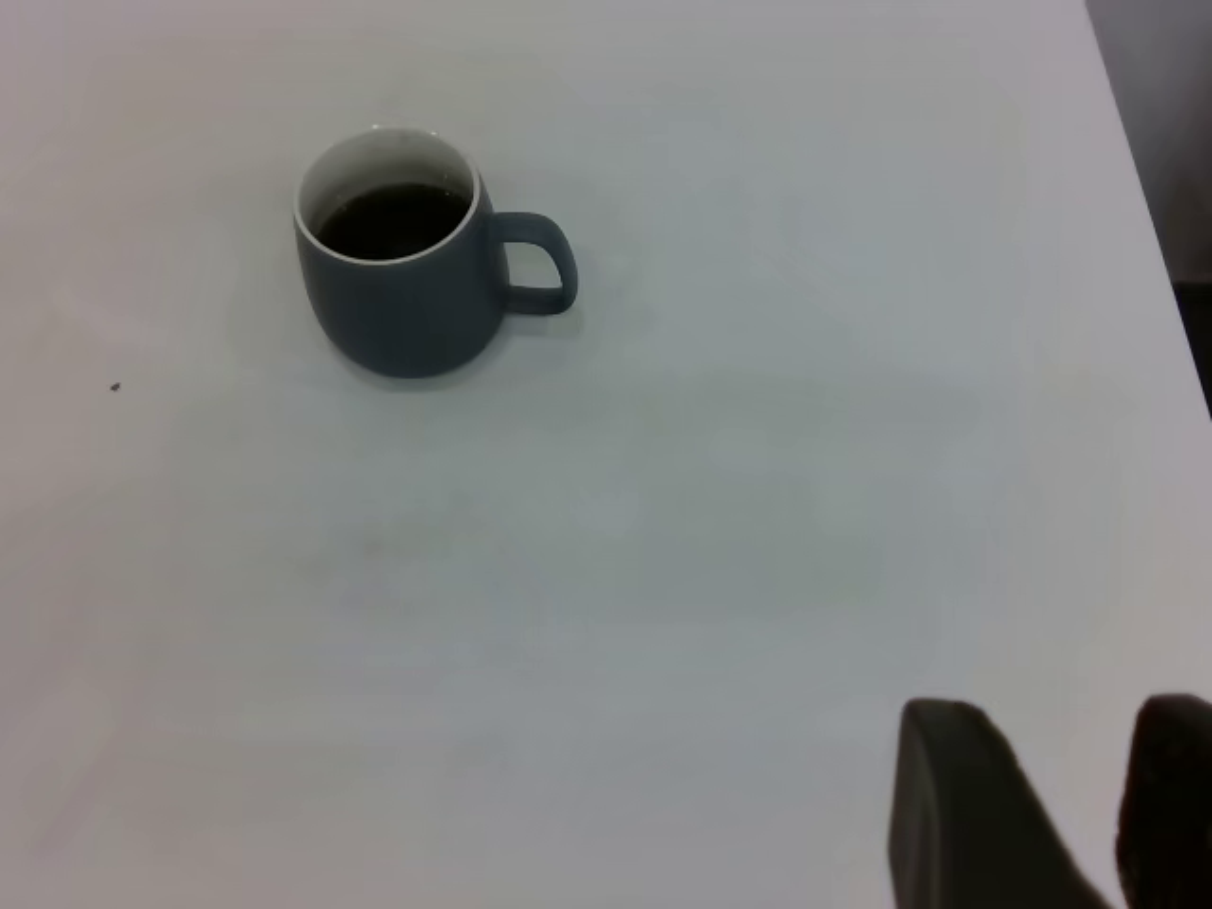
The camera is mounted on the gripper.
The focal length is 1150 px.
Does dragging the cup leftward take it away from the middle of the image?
yes
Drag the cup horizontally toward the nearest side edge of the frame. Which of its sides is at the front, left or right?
left
